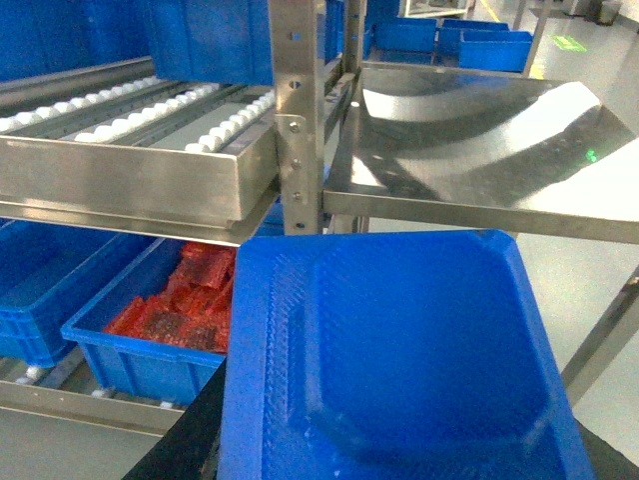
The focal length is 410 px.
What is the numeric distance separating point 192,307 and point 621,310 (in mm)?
823

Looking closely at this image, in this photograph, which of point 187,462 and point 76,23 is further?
point 76,23

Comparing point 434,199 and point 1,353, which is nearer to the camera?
point 434,199

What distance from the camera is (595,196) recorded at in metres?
0.593

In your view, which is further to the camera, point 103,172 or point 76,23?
point 76,23

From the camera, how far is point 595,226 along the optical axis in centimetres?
55.7

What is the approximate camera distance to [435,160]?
672mm

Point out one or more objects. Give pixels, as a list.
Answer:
- roller level (129, 111)

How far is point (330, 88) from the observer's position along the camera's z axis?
2.870ft

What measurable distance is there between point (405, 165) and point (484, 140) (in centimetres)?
19.1

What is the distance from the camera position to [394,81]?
0.987m

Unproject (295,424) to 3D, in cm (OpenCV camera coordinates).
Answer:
(-0.6, 2.8, 6.4)

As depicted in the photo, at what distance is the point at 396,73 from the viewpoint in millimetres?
1006

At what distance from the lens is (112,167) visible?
0.395 meters

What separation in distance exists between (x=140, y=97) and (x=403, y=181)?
0.553 metres

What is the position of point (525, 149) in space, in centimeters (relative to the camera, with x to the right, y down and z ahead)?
(34.7, -17.9, 71.4)

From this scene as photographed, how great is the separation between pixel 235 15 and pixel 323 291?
0.830 meters

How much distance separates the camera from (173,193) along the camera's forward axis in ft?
1.316
